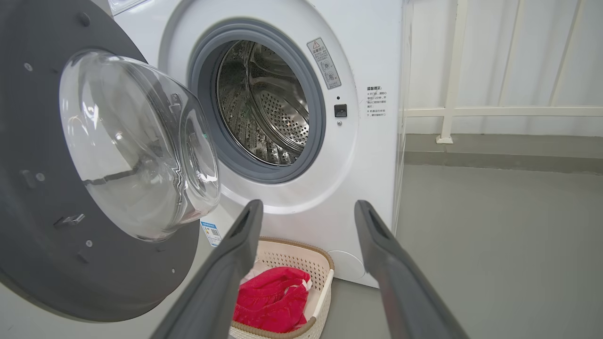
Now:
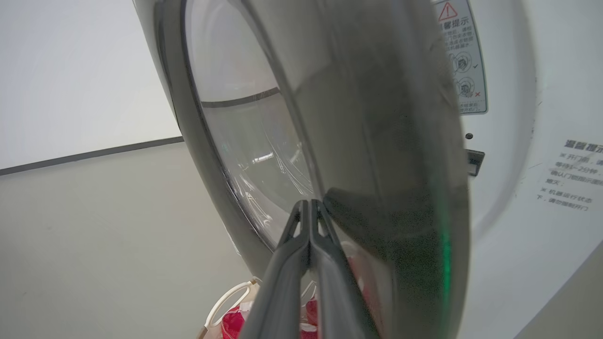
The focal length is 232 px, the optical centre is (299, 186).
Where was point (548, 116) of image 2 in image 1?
[357, 78]
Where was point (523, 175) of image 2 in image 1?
[358, 108]
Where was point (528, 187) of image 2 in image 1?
[362, 113]
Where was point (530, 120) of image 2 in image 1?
[353, 81]
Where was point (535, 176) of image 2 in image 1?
[362, 106]
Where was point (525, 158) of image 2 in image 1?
[356, 99]
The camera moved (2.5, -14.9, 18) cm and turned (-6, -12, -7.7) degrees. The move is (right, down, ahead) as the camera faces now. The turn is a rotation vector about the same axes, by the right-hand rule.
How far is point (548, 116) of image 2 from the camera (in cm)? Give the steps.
In image 1: (357, 78)
Lens distortion: too large to triangulate
Depth by eye: about 15.1 cm
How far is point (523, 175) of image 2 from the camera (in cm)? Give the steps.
In image 1: (358, 108)
Lens distortion: too large to triangulate
Depth by eye: about 17.9 cm
